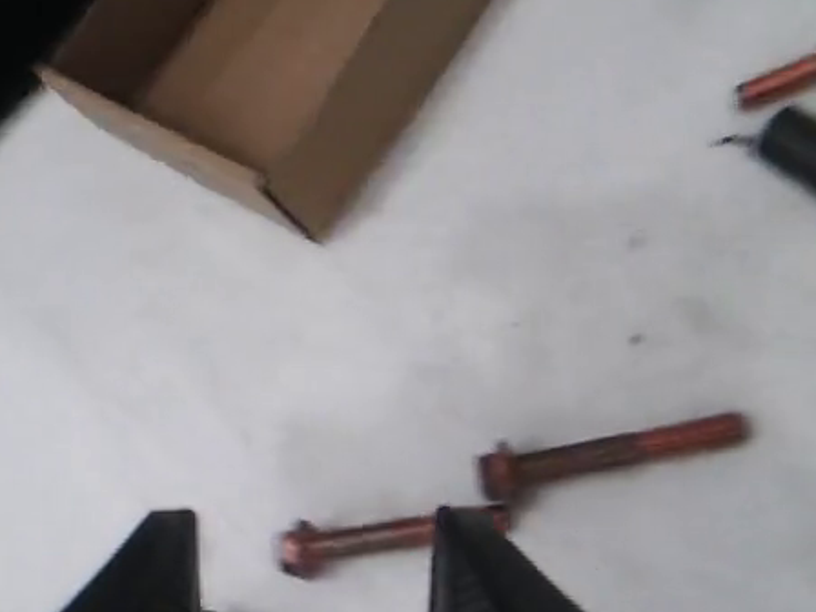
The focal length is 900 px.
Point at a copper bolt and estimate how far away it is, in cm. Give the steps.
Position in the image: (509, 474)
Edge pixels: (482, 479), (740, 415)
Size in the image = √((740 − 482)² + (479 − 415)²) = 266 px
Real size ≈ 7.3 cm
Distance from the camera = focal length × real size ÷ size in the image = 900 × 7.3 ÷ 266 = 24.7 cm
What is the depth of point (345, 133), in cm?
32.4
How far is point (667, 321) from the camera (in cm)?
27.2
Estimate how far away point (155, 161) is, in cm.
40.5
